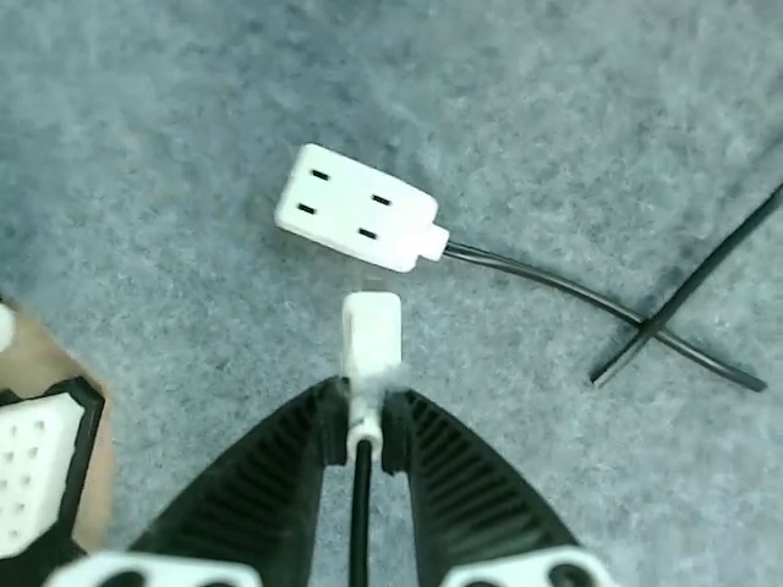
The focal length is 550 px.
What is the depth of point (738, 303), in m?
0.20
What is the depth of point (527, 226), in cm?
19.9
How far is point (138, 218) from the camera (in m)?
0.20
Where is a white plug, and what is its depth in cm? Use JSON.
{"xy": [344, 204], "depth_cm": 18.0}
